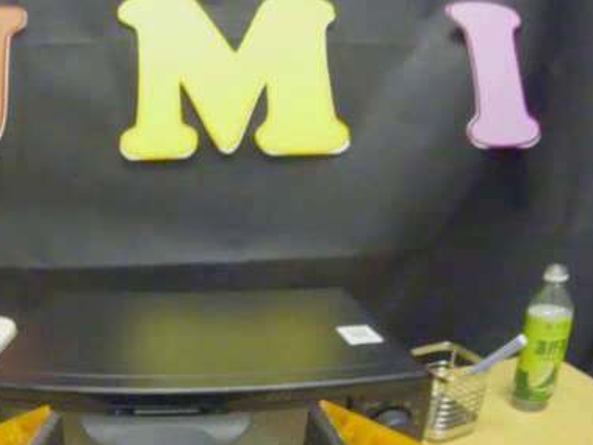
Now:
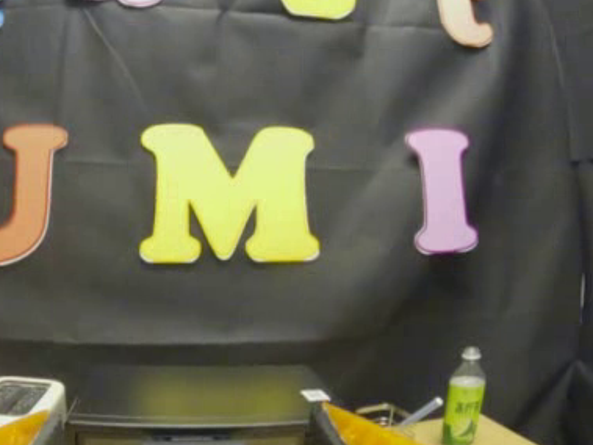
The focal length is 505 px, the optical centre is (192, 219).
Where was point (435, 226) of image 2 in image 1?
[490, 115]
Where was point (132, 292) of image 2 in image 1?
[114, 199]
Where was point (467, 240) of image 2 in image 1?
[528, 133]
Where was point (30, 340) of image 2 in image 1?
out of view
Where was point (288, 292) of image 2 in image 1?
[312, 194]
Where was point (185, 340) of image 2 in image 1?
[183, 260]
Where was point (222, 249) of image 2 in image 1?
[226, 140]
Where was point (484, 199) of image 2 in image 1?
[543, 89]
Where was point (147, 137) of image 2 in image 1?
[126, 10]
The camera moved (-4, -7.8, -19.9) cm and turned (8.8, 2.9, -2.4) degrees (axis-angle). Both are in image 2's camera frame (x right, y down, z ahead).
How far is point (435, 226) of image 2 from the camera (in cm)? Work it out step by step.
Same point in image 1: (490, 115)
Lens distortion: too large to triangulate
Depth by eye ≈ 95.8 cm
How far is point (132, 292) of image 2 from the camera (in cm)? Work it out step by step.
Same point in image 1: (114, 199)
Lens distortion: too large to triangulate
Depth by eye ≈ 88.7 cm
